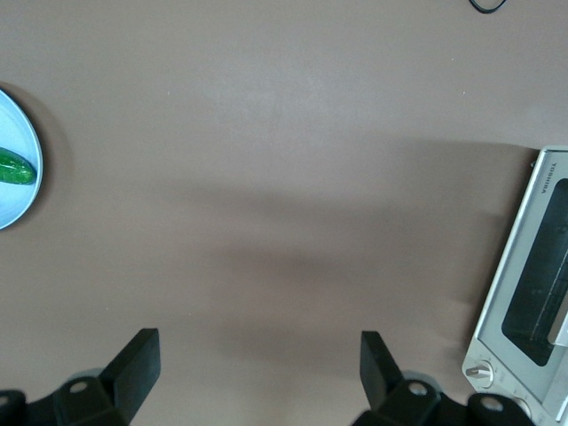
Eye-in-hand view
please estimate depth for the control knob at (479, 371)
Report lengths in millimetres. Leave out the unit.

492

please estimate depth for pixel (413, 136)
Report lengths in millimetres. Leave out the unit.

494

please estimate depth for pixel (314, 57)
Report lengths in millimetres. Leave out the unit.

472

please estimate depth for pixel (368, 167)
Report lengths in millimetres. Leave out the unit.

503

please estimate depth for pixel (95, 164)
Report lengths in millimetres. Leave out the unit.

500

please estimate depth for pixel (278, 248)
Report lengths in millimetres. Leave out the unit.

528

